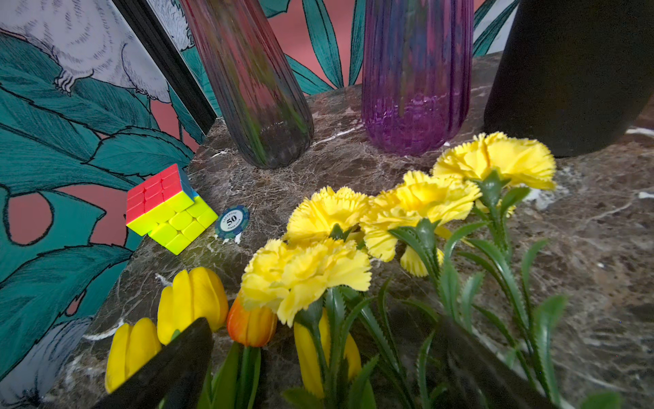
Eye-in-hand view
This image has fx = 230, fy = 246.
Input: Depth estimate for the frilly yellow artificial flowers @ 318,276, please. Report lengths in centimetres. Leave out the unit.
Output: 10.8
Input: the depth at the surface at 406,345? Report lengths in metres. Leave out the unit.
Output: 0.142
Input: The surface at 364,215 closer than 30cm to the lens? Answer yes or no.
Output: Yes
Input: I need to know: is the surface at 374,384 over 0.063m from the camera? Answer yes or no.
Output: Yes
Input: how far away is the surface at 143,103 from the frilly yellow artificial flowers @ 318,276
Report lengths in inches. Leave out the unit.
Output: 15.7
